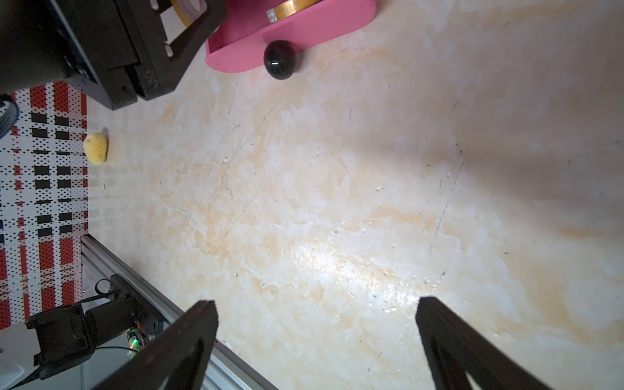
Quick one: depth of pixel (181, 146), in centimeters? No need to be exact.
About 34 centimetres.

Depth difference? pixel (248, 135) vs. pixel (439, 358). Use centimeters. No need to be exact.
About 19 centimetres.

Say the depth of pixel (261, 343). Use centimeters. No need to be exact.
About 27 centimetres.

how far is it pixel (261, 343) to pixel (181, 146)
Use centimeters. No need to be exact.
About 29 centimetres.

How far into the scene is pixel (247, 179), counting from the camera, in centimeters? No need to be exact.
About 27 centimetres.

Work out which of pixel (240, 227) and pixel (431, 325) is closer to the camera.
Pixel (431, 325).

